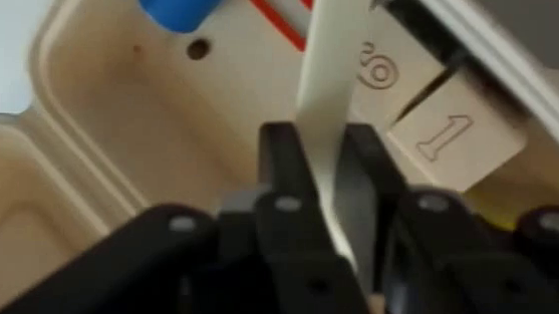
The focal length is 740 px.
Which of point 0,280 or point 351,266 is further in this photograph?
point 0,280

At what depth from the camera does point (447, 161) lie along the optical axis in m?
0.245

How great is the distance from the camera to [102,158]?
11.90 inches

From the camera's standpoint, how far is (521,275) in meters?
0.107

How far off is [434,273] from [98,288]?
4.9 centimetres

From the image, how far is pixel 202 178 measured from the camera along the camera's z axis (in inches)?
12.47

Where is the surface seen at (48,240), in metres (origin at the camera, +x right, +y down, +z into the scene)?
(-0.109, 0.039, 0.339)

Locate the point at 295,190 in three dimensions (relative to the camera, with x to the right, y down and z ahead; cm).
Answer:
(0.3, 0.6, 13.8)

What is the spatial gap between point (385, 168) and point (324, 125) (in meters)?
0.023

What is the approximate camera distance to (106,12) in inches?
11.57

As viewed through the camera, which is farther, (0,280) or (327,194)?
(0,280)

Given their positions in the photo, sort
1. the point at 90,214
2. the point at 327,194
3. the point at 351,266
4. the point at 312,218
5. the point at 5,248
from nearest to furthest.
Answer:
the point at 351,266
the point at 312,218
the point at 327,194
the point at 90,214
the point at 5,248

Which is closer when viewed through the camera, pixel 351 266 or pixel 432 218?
pixel 351 266

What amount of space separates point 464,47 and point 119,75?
0.151 m

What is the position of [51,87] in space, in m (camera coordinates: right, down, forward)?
(-0.096, -0.029, 0.301)

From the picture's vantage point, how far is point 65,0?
27.8 cm

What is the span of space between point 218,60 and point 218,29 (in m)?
0.013

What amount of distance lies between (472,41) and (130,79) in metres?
0.157

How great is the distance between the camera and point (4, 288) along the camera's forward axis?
34.2 cm

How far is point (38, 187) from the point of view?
0.331 m

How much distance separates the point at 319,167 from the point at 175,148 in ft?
0.507

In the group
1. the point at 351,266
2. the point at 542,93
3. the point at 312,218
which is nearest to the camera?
the point at 351,266

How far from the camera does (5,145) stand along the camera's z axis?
0.316 m
